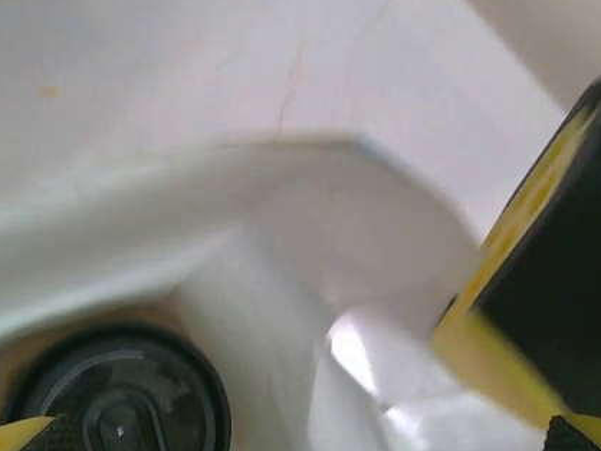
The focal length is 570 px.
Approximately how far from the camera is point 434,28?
50.8 centimetres

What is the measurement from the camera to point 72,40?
377mm

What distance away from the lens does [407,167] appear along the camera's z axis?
45.4 cm

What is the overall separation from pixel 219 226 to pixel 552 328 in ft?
0.991

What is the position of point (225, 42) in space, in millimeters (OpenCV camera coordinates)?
(-56, -136, 422)

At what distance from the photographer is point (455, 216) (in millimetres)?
458

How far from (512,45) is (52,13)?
428 millimetres

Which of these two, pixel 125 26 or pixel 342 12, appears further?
pixel 342 12

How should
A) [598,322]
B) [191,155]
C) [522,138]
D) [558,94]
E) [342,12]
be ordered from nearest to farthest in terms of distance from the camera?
[598,322] < [191,155] < [342,12] < [522,138] < [558,94]

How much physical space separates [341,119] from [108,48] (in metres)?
0.177

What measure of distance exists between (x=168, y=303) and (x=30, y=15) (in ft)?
0.694

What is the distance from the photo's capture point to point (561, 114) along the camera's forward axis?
1.777ft

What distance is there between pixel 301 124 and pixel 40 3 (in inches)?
7.67

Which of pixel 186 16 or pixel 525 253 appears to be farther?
pixel 186 16

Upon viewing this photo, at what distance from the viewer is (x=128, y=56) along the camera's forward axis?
1.277 feet

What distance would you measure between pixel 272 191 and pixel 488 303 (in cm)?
31.0

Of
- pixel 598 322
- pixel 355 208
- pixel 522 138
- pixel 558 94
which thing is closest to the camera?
pixel 598 322

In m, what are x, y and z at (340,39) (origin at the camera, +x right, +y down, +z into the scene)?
(0.032, -0.152, 0.463)

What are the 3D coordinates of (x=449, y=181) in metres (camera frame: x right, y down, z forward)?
(0.122, -0.036, 0.465)

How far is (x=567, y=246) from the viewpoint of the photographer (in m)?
0.088

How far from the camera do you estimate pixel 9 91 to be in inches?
13.86

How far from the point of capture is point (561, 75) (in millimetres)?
571

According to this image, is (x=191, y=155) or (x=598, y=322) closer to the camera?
(x=598, y=322)
